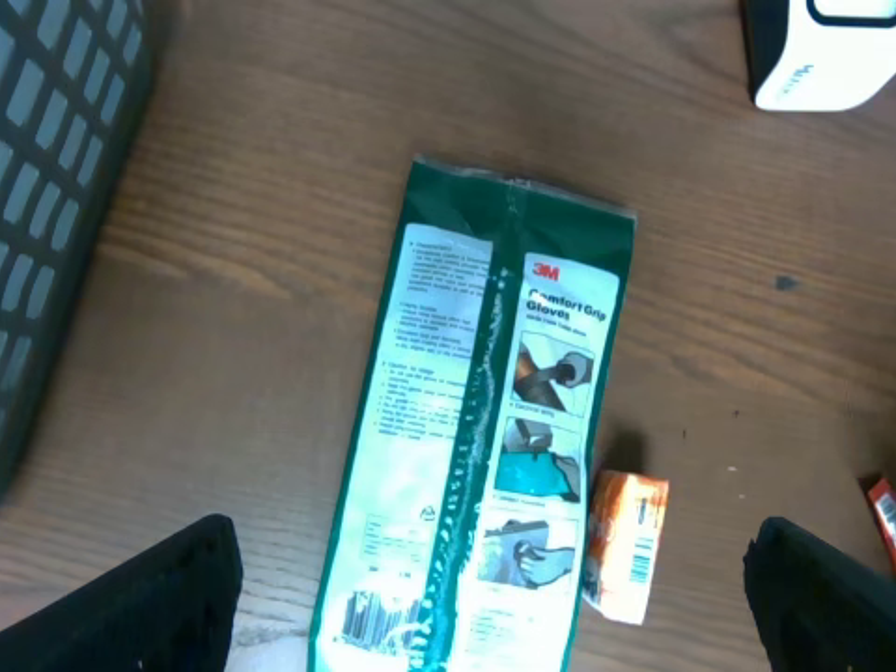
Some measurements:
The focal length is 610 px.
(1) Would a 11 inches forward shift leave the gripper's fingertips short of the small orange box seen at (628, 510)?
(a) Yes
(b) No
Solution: b
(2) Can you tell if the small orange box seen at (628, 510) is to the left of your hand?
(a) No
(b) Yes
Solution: a
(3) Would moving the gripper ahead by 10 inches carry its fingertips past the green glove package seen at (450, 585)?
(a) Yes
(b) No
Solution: a
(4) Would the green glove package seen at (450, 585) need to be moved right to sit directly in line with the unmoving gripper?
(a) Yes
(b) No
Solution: a
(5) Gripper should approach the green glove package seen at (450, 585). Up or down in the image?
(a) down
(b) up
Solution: a
